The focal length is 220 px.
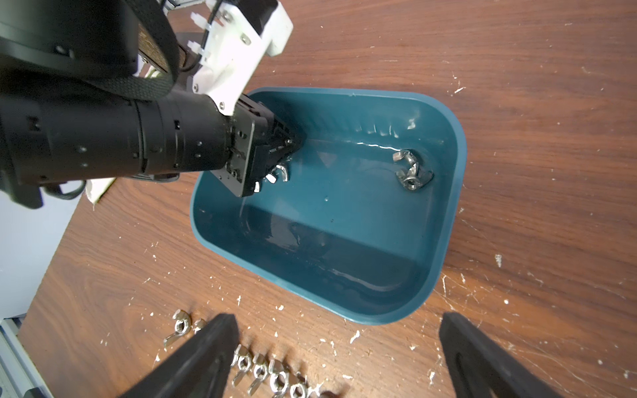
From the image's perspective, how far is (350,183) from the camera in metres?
0.248

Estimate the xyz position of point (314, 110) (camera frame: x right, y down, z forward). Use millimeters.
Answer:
(-14, -87, 234)

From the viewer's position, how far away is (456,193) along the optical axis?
151mm

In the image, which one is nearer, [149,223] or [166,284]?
[166,284]

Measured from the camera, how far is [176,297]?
303 mm

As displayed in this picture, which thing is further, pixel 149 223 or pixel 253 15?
pixel 149 223

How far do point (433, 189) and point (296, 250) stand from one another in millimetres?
154

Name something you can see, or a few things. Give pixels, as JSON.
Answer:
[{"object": "wing nut", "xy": [276, 170]}]

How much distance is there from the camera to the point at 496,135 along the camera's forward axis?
21.2cm

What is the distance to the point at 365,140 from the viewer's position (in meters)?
0.251

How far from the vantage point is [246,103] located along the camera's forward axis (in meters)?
0.191

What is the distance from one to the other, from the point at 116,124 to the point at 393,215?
0.215m

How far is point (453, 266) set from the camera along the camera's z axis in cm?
19.6

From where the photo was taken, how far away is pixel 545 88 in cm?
20.8

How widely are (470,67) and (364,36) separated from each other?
146mm

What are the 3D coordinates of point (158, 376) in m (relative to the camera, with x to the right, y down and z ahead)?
(-0.052, 0.050, 0.068)

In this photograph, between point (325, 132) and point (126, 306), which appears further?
point (126, 306)

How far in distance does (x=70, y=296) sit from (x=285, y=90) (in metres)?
0.512
